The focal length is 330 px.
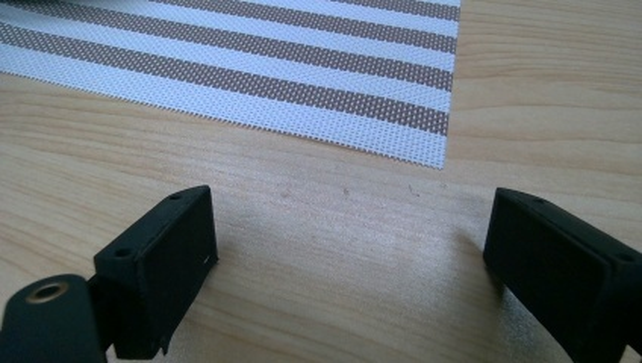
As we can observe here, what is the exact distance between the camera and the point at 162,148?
0.121 m

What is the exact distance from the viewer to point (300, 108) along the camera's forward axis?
0.129 m

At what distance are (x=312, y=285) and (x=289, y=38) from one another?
4.26 inches

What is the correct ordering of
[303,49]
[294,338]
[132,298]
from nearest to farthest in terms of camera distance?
[132,298], [294,338], [303,49]

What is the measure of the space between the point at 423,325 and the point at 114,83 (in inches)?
5.81

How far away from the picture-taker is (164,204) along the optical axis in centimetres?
7.7

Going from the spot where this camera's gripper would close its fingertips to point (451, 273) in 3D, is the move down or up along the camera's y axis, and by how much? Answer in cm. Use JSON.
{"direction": "down", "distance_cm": 1.9}

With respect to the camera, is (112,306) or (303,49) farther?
(303,49)

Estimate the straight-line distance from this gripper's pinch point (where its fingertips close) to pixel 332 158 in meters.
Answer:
0.019

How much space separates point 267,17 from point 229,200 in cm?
9.5

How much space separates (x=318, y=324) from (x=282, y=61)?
0.345 ft

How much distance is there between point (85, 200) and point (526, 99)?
170 mm

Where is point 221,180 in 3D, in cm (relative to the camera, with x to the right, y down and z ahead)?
(-3.4, -0.1, 11.5)

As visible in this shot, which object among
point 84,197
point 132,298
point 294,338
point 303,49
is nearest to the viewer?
point 132,298

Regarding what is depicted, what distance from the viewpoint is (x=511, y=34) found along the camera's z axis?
5.93 inches

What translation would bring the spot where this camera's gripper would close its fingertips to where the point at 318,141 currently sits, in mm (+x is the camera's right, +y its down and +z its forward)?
(-9, -24, 10)

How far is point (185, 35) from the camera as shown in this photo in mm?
149

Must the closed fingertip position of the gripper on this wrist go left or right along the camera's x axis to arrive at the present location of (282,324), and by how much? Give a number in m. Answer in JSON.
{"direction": "left", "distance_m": 0.020}

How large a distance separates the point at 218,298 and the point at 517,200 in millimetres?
84

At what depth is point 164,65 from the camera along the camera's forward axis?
5.52 inches

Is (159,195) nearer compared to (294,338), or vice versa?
(294,338)

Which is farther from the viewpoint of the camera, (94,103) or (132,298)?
(94,103)

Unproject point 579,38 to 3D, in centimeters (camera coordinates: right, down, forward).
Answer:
(11.9, -6.6, 14.9)

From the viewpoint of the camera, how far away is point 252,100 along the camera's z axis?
0.430 ft

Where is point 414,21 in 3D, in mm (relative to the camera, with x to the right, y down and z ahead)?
(44, -75, 153)

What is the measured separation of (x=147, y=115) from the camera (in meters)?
0.128

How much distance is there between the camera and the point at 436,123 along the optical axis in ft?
0.413
